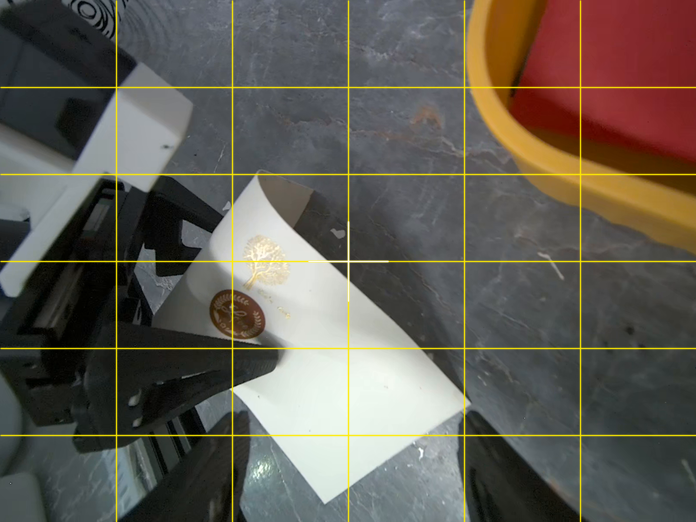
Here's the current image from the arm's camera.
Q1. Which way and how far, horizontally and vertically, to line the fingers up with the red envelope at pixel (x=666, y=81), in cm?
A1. right by 10.4 cm; up by 9.4 cm

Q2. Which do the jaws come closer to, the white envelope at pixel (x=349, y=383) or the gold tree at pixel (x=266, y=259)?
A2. the white envelope

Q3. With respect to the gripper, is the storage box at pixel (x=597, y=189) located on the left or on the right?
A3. right

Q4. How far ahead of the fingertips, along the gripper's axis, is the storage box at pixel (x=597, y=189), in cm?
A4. 1.3 cm

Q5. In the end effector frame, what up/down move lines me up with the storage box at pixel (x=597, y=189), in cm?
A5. up by 6.9 cm

